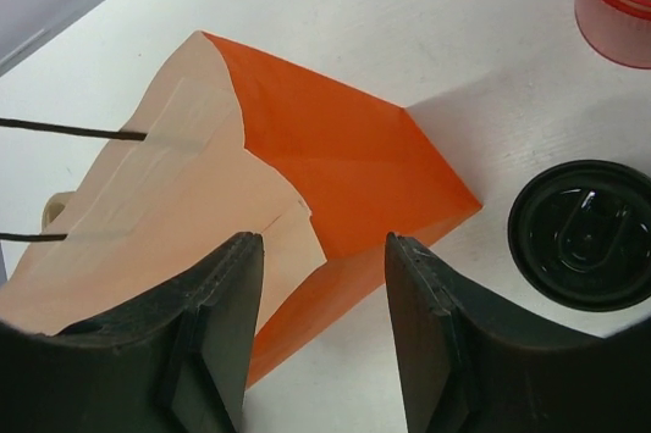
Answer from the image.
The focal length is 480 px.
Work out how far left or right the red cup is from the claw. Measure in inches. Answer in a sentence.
I'd say 7 in to the right.
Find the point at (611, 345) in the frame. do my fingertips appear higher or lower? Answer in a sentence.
In the frame, the fingertips appear higher than the point at (611, 345).
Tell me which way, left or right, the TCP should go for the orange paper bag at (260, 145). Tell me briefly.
left
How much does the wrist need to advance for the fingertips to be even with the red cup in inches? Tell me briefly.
Around 5 in to go.
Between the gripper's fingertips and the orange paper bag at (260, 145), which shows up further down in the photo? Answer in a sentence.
In the photo, the gripper's fingertips appear further down.
